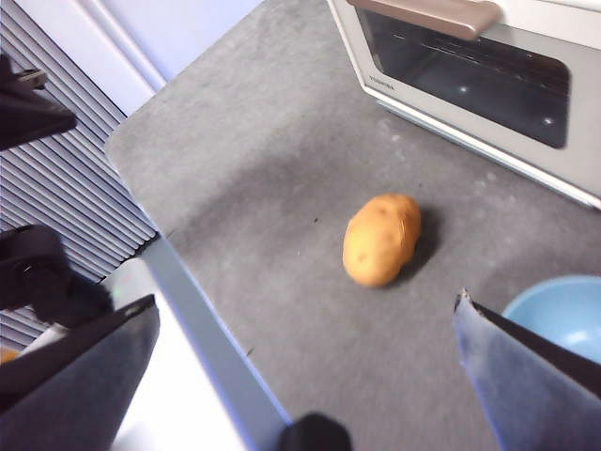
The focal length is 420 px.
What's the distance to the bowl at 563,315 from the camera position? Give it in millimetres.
317 millimetres
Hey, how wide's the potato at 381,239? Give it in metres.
0.066 metres
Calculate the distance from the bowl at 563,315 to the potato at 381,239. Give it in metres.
0.149 metres
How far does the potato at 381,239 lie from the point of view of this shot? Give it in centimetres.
37.9 centimetres
